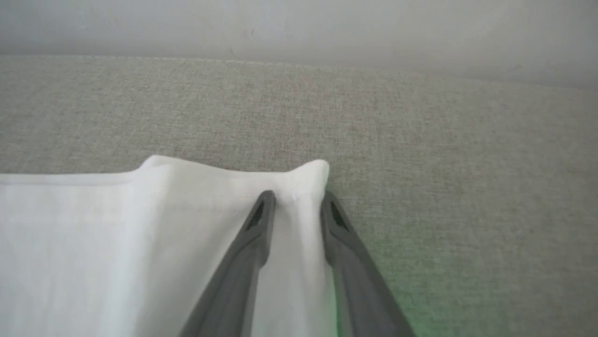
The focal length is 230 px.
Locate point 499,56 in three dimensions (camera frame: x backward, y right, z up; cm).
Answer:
(-21.2, 19.5, 10.6)

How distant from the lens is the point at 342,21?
196 millimetres

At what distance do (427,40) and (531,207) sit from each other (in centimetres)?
17.1

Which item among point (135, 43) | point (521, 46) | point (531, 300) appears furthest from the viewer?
point (135, 43)

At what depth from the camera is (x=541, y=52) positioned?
200 mm

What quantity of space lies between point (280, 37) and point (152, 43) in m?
0.137

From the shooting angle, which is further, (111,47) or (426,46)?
(111,47)

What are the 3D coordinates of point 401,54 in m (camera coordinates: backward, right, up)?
(-0.224, 0.103, 0.111)

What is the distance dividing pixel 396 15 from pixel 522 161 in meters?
0.146

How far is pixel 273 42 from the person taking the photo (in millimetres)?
224

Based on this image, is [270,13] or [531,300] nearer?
[531,300]

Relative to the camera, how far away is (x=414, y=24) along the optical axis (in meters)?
0.191

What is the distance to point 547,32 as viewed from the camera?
0.180m

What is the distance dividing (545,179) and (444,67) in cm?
17.0

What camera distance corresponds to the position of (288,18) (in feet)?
0.651

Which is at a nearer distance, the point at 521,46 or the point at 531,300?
the point at 531,300

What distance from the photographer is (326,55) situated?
234 millimetres

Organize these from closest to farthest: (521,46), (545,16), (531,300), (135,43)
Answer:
(531,300) → (545,16) → (521,46) → (135,43)

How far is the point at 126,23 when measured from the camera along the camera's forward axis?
21.4cm

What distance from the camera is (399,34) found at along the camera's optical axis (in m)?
0.202

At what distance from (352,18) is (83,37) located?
27.7 centimetres

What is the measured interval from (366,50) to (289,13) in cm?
8.1

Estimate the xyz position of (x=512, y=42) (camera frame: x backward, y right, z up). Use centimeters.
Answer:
(-19.5, 19.4, 11.1)
